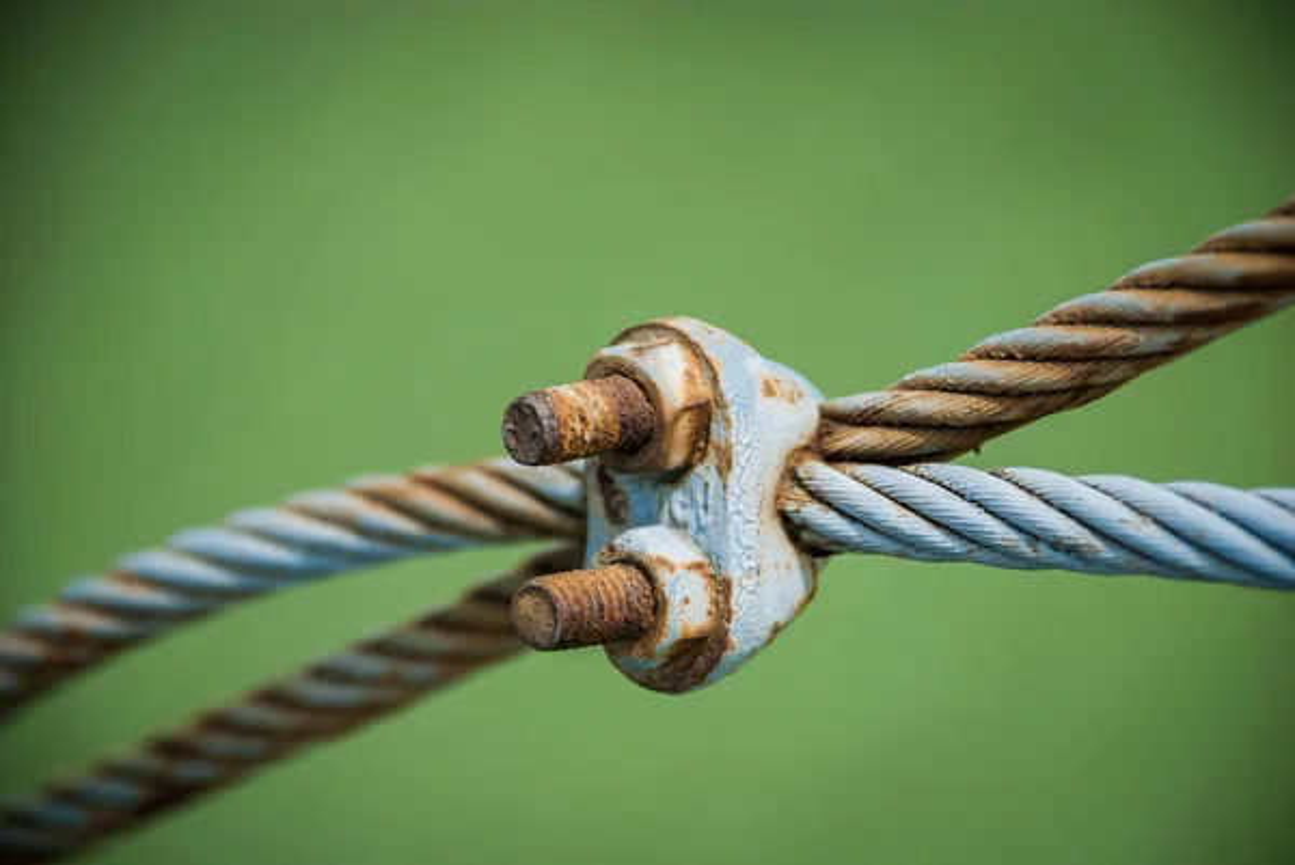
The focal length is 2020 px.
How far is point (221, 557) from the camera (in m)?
0.327
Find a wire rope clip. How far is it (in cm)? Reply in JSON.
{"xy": [672, 503], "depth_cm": 26.9}
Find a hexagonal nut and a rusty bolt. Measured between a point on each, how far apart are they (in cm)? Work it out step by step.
Hexagonal nut: at (674, 609), depth ≈ 26.0 cm
Rusty bolt: at (577, 421), depth ≈ 25.5 cm
Gap across the image ≈ 2.7 cm
Depth gap = 26.0 - 25.5 = 0.5 cm
Total distance = sqrt(gap across the image^2 + depth gap^2) = sqrt(2.7^2 + 0.5^2) = 2.7 cm
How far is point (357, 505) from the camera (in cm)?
31.7
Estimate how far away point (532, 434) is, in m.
0.255
